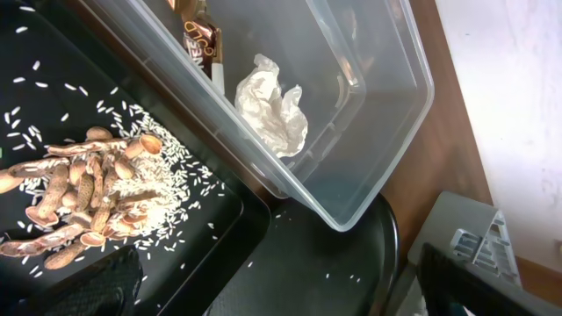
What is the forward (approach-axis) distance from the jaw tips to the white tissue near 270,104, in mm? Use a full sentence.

Only counting the approach direction, the white tissue near 270,104 is forward of the fingertip plane by 177 millimeters.

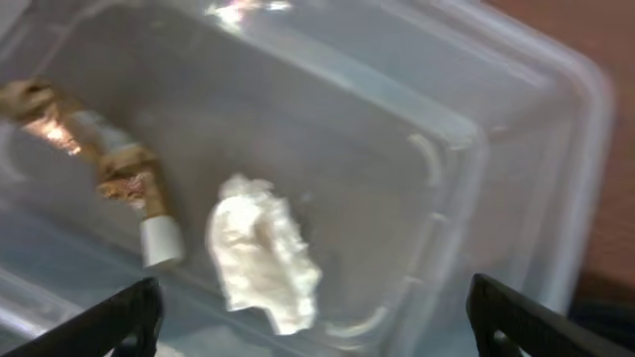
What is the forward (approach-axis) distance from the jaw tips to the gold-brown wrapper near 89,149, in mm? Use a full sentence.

Only counting the approach direction, the gold-brown wrapper near 89,149 is forward of the fingertip plane by 102 millimeters.

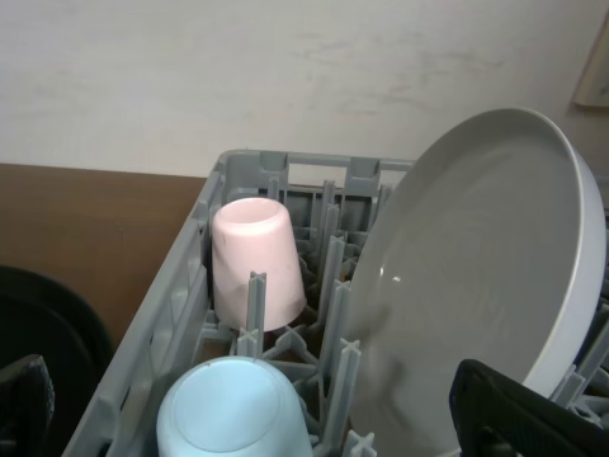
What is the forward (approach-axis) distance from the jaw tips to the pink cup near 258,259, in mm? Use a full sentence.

Only counting the approach direction, the pink cup near 258,259 is forward of the fingertip plane by 184 millimeters.

